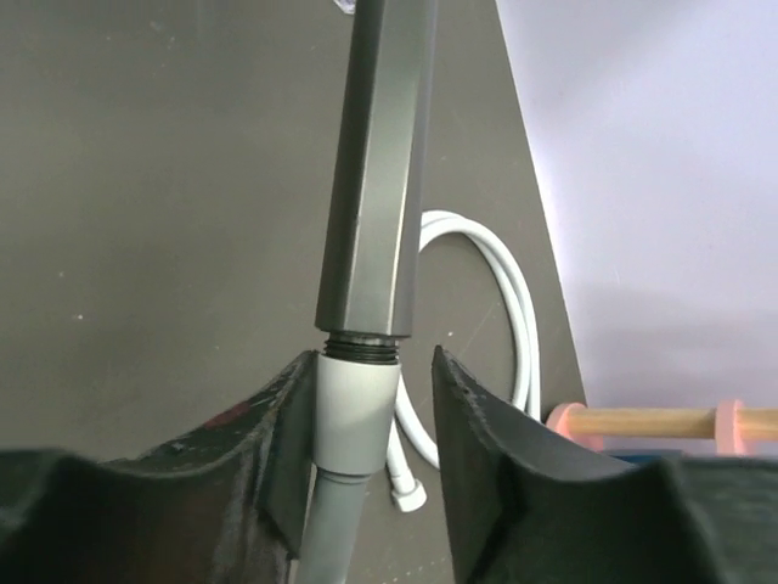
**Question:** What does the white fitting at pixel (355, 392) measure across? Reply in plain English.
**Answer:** The estimated width of the white fitting at pixel (355, 392) is 0.020 m.

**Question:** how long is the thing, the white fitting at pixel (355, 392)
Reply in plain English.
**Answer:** Measured end to end, the white fitting at pixel (355, 392) is approximately 0.029 m.

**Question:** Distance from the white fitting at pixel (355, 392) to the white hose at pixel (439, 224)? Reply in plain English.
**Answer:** The Euclidean distance from the white hose at pixel (439, 224) to the white fitting at pixel (355, 392) measures 0.324 m.

